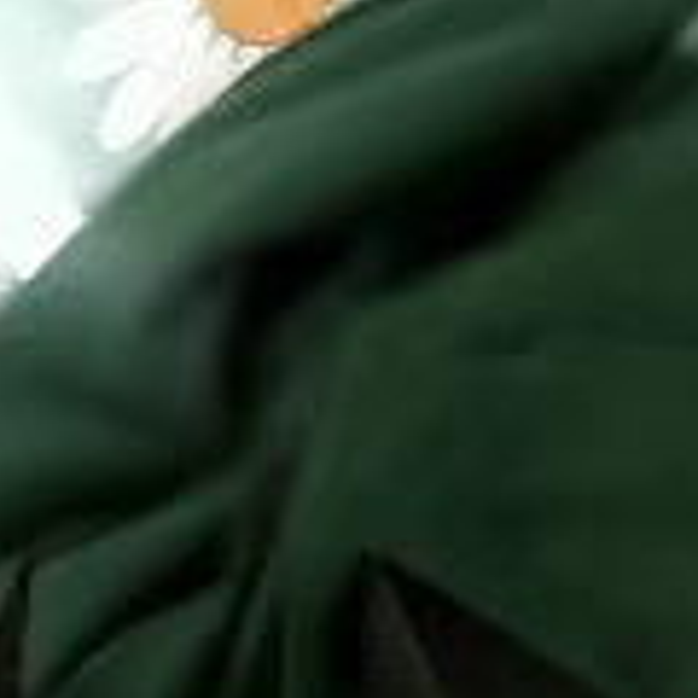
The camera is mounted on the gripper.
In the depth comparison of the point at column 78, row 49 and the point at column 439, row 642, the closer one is the point at column 439, row 642.
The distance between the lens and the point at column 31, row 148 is 14 inches.
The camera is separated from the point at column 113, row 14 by 14 inches.
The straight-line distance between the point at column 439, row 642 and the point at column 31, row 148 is 9 inches.
